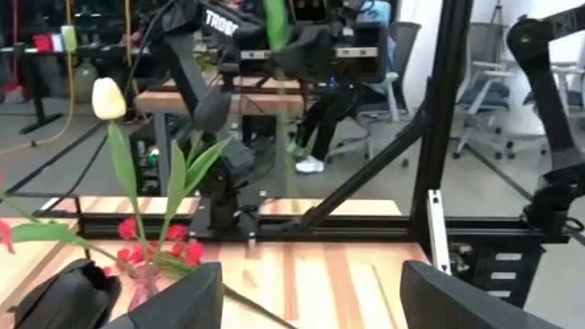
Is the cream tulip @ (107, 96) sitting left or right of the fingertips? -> left
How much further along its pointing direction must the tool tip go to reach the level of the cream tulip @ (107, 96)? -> 386 mm
